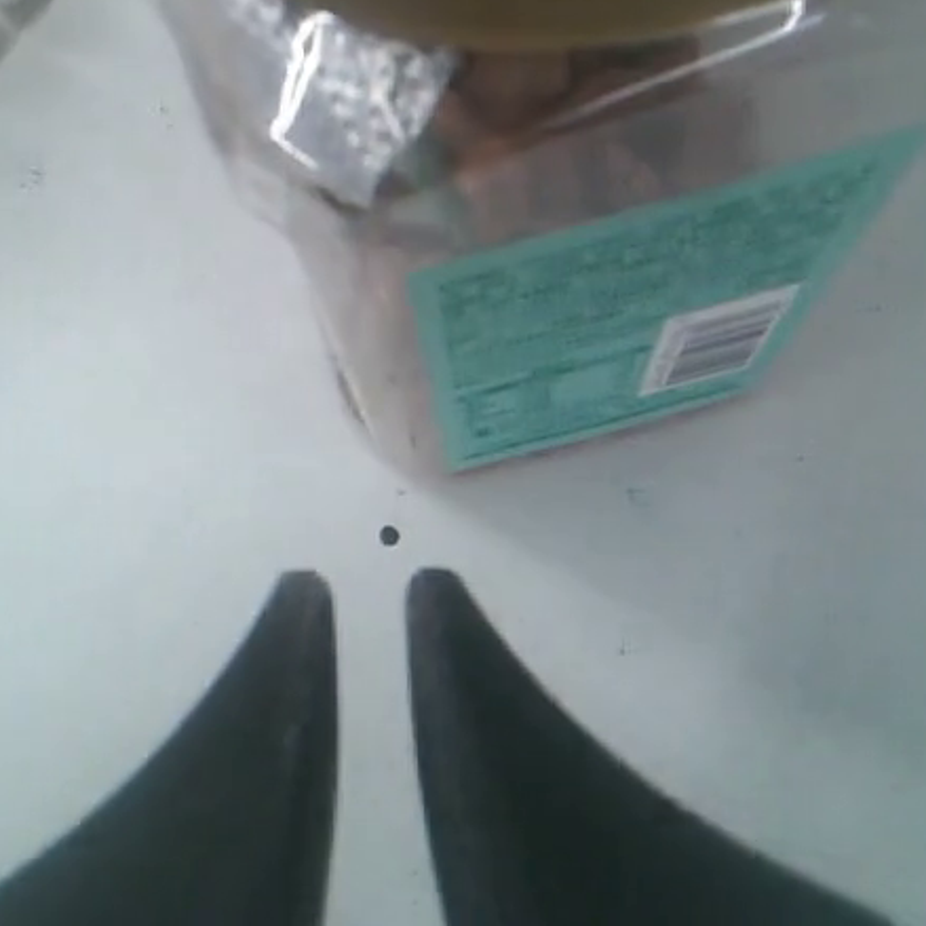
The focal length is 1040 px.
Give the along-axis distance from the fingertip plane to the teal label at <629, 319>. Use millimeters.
Approximately 42 millimeters.
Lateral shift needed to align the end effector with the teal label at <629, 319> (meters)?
0.039 meters right, more or less.
